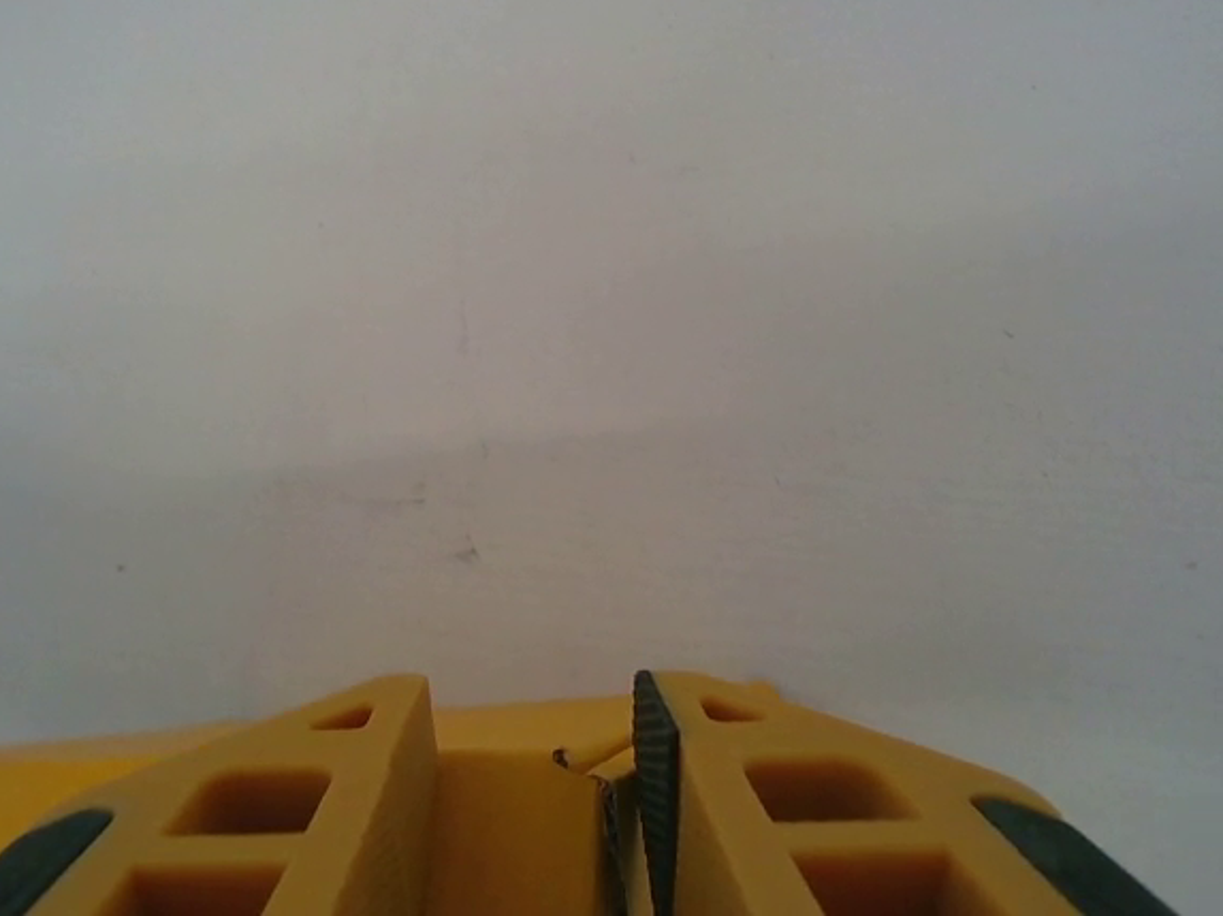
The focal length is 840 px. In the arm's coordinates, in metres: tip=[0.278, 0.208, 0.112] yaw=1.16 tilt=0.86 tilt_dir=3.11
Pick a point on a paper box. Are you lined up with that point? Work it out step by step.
Paper box: pixel (498, 810)
Spot straight below the gripper: (553, 718)
Offset right in the picture ≈ -0.003 m
Offset up in the picture ≈ -0.009 m
Picture right, in the arm's axes = (cos(yaw), sin(yaw)) = (cos(1.16), sin(1.16)) = (0.399, 0.917)
Picture up, in the arm's axes = (-sin(yaw), cos(yaw)) = (-0.917, 0.399)
Move = offset right × picture right + offset up × picture up = -0.003 × (0.399, 0.917) + (-0.009) × (-0.917, 0.399) = (0.007, -0.006) m
Target = tip + move = (0.278, 0.208) + (0.007, -0.006) = (0.285, 0.202) m
Length of the move = √(0.007² + (-0.006)²) = 0.009 m
Lined up (within 0.02 m)? 0.009 < 0.02, so yes
